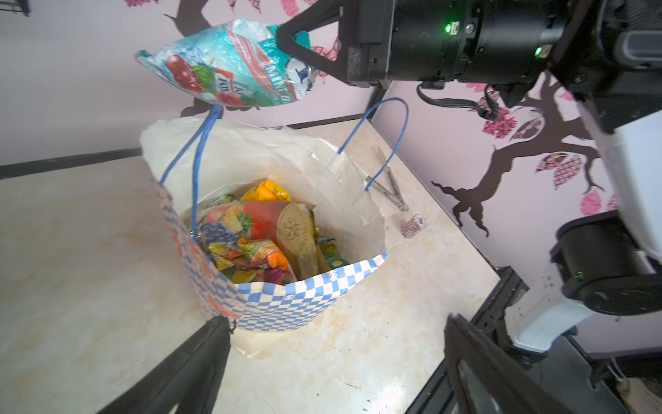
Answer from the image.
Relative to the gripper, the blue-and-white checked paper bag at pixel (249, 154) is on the left.
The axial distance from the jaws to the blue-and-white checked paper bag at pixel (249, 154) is 33 cm.
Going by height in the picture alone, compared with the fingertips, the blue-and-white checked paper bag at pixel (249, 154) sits higher.
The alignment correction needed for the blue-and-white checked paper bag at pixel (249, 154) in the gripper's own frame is 15 cm to the left and 3 cm down.
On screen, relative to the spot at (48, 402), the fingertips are higher.
